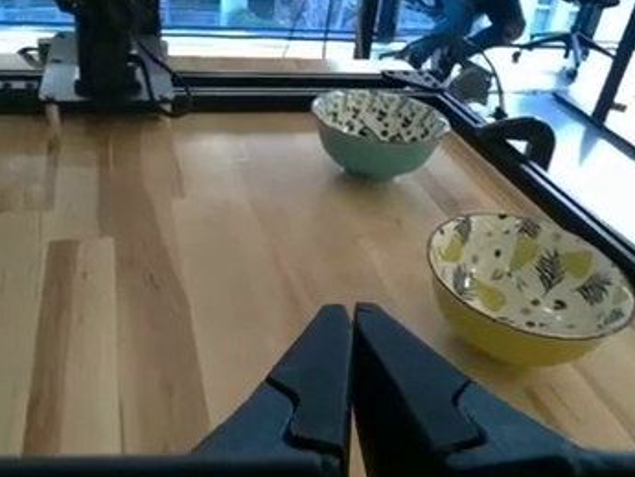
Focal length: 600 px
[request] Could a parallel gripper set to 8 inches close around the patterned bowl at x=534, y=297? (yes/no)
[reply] Yes
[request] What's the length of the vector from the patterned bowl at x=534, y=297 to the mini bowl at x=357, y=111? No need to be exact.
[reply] 10 inches
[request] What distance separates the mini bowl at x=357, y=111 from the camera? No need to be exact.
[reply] 23 inches
